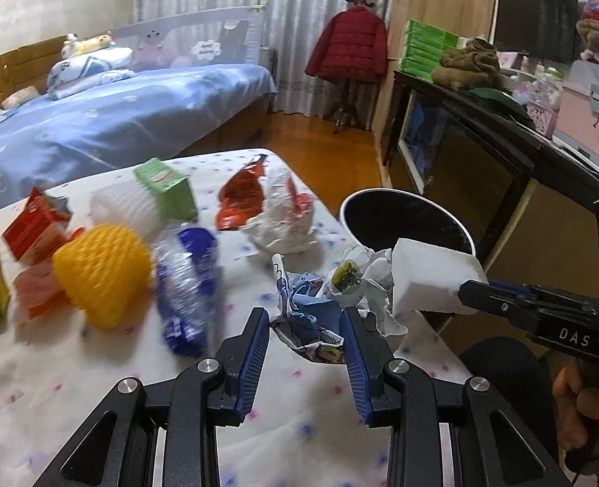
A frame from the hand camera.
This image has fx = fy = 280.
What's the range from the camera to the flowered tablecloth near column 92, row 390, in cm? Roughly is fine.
13 centimetres

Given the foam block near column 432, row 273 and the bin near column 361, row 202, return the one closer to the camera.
The foam block

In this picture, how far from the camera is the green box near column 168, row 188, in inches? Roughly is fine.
10 inches

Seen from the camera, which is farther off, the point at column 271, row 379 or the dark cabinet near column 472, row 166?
The dark cabinet near column 472, row 166

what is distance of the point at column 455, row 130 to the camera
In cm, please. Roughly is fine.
54 centimetres

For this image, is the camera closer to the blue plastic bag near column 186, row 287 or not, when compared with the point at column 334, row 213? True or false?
True

